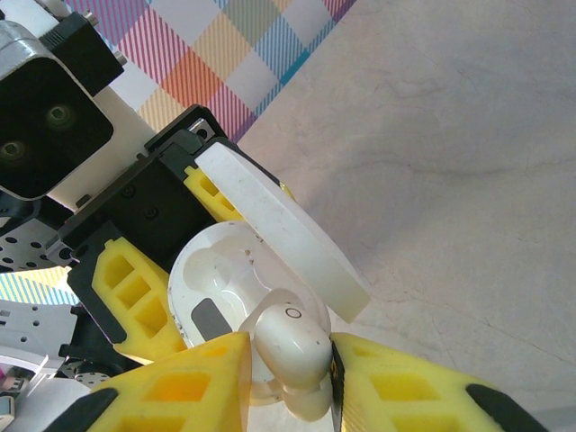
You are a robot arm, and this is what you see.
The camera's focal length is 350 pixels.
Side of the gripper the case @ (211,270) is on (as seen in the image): left
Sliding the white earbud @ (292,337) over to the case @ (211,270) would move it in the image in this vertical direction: up.
